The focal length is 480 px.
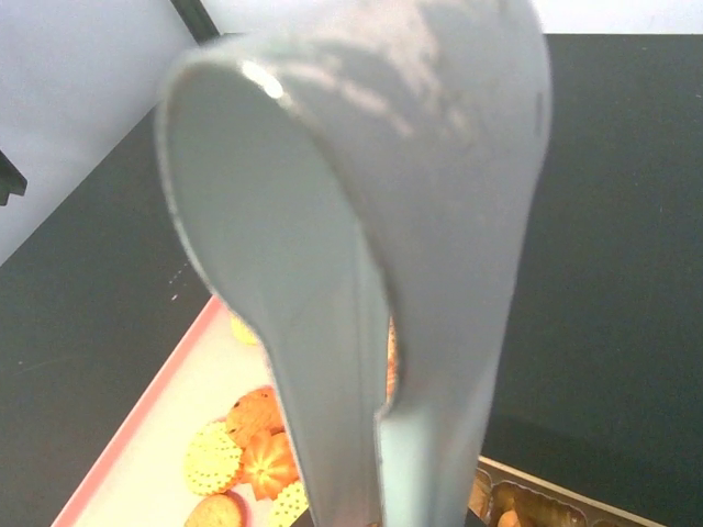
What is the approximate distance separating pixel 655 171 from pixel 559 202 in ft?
0.240

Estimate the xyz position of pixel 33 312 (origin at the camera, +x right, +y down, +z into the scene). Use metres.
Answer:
(-0.324, 0.050, 0.502)

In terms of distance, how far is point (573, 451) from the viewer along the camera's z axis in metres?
0.261

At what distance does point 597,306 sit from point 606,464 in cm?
9.9

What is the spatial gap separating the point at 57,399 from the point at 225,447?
0.196 metres

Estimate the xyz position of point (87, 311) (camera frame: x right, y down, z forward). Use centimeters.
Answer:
(-25.5, 4.6, 47.4)

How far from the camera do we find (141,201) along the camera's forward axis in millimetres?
552

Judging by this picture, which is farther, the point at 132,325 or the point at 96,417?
the point at 132,325

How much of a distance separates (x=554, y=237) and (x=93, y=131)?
2.124ft

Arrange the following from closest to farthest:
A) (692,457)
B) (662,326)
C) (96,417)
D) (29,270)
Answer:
1. (692,457)
2. (662,326)
3. (96,417)
4. (29,270)

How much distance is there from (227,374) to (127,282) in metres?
0.178

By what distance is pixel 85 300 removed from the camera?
486 millimetres

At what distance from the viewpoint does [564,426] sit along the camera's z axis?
0.270 m

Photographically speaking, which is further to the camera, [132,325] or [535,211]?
[132,325]

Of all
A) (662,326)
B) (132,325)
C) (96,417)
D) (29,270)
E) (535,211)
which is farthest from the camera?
(29,270)

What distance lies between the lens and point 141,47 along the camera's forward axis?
0.723 m

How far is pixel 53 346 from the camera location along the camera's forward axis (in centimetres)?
46.2

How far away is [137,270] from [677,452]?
0.464 metres

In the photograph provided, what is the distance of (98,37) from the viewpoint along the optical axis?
2.213 feet

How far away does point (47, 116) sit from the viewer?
64.6 cm

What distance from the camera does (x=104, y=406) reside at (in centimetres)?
39.7

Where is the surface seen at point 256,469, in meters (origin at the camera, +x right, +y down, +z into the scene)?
(-0.059, 0.128, 0.299)

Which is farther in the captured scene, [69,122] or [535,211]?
[69,122]
